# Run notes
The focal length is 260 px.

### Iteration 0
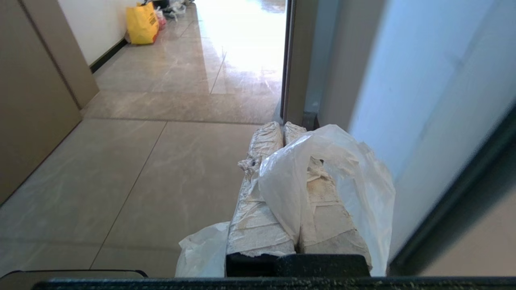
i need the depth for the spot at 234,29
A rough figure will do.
I'd say 2.2 metres.

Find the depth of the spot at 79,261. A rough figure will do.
0.7 metres from the camera.


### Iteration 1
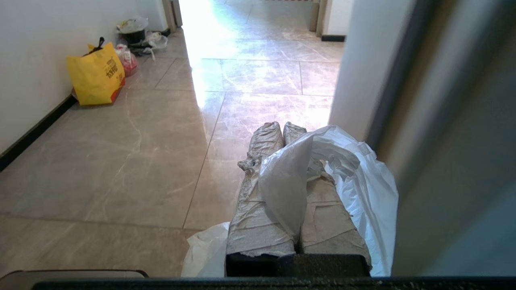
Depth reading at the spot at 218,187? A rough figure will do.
Its depth is about 0.9 metres.

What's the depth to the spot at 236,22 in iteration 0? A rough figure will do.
2.3 metres, roughly.

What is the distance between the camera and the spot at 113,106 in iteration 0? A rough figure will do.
Somewhere near 1.3 metres.


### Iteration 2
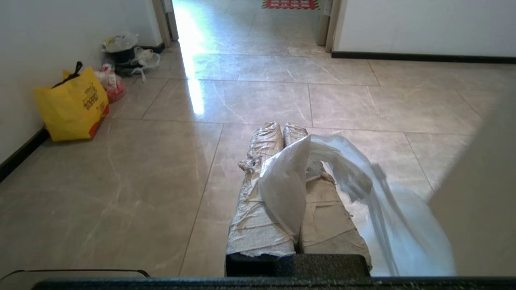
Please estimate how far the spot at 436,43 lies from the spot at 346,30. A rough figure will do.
That's roughly 0.6 metres.

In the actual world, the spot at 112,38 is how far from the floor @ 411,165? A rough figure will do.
About 1.7 metres, straight-line.


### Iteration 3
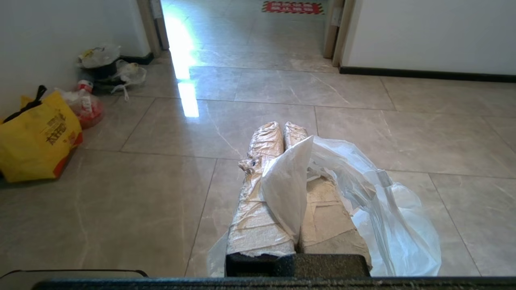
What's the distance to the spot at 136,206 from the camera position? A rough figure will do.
It's 0.9 metres away.

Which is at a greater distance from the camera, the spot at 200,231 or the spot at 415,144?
The spot at 415,144 is the farther one.

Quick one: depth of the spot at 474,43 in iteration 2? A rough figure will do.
Maybe 1.6 metres.


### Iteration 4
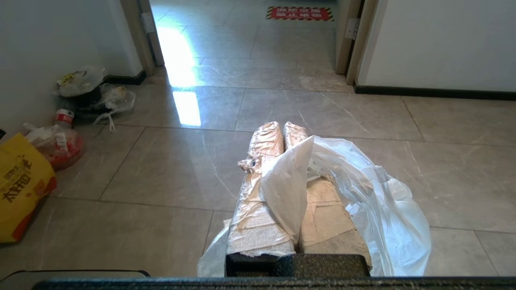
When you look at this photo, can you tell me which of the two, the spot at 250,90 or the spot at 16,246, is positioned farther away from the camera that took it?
I think the spot at 250,90.

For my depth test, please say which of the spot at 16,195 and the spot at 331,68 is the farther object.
I think the spot at 331,68.

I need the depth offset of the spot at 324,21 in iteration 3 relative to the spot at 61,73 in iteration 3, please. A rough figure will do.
The spot at 324,21 in iteration 3 is farther by 1.1 metres.

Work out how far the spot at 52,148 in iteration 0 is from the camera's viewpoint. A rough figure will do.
1.1 metres or so.


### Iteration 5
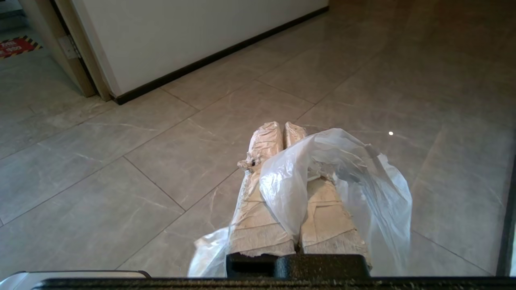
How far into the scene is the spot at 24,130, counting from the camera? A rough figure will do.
Depth: 1.2 metres.

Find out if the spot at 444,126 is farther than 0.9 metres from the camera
yes

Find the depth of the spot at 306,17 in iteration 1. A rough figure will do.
Close to 2.4 metres.

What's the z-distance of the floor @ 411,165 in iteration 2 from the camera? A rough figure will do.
Maybe 1.0 metres.

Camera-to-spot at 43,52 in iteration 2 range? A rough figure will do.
1.1 metres.

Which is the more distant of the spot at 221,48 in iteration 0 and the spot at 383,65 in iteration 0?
The spot at 221,48 in iteration 0 is the farther one.

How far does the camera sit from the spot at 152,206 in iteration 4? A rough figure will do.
The camera is 0.9 metres from the spot at 152,206 in iteration 4.

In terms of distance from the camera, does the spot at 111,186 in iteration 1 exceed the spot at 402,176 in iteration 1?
yes

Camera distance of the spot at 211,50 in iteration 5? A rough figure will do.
The spot at 211,50 in iteration 5 sits about 1.7 metres away.

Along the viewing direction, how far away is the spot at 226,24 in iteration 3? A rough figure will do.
2.2 metres, roughly.

